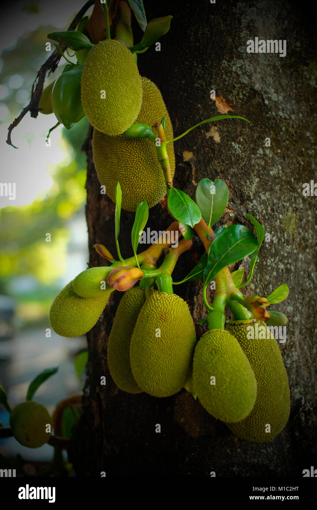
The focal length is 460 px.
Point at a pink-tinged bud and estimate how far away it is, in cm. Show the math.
Pixel: (124, 277)
Endpoints: (107, 282), (142, 272)
Apparent size = √((142 - 107)² + (282 - 272)²) = 36 px
Physical size ≈ 7.0 cm
Depth = focal length · physical size / apparent size = 460 · 7.0 / 36 = 89.4 cm
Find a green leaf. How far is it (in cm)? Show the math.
Pixel: (117, 217)
Endpoints: (117, 181), (122, 263)
Apparent size = √((122 - 117)² + (263 - 181)²) = 82 px
Physical size ≈ 17.3 cm
Depth = focal length · physical size / apparent size = 460 · 17.3 / 82 = 97.0 cm
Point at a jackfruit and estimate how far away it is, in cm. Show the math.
Pixel: (135, 156)
Endpoints: (122, 207), (153, 83)
Apparent size = √((153 - 122)² + (207 - 83)²) = 128 px
Physical size ≈ 28.5 cm
Depth = focal length · physical size / apparent size = 460 · 28.5 / 128 = 102.4 cm
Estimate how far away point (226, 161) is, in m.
1.16
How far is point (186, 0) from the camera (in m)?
1.25
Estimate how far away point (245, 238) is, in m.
0.98
